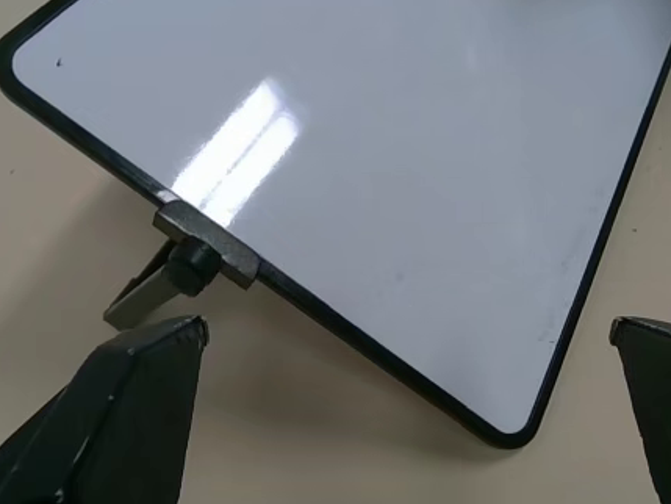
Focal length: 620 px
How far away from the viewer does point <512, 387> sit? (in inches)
7.9in or so.

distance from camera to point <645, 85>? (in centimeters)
I'd say 28.6cm.

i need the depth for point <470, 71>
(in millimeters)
Somewhere near 243mm.

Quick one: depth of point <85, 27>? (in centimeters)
That's 18.6cm.

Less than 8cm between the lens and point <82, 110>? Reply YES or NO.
NO

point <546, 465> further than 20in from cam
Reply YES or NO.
NO

